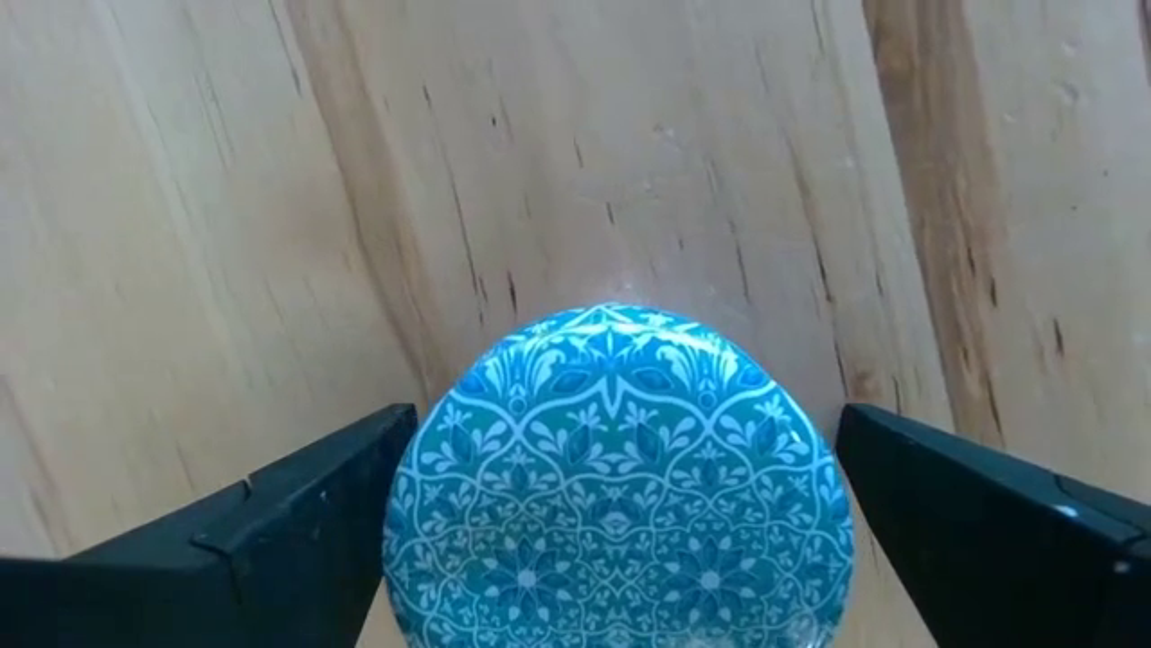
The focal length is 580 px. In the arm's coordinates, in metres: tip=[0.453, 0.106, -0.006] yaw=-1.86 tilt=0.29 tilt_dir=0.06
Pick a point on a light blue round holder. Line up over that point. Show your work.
Light blue round holder: at (619, 486)
Where the gripper would land: (642, 424)
Offset right in the image ≈ -0.002 m
Offset up in the image ≈ 0.001 m
Image right, in the arm's axes = (cos(yaw), sin(yaw)) = (cos(-1.86), sin(-1.86)) = (-0.285, -0.958)
Image up, in the arm's axes = (-sin(yaw), cos(yaw)) = (0.958, -0.285)
Move = offset right × image right + offset up × image up = -0.002 × (-0.285, -0.958) + 0.001 × (0.958, -0.285) = (0.002, 0.002) m
New position = tip + move = (0.453, 0.106) + (0.002, 0.002) = (0.455, 0.108) m
Length of the move = √(0.002² + 0.002²) = 0.003 m
Lined up to begin with (within 0.02 m)? 0.003 < 0.02, so yes
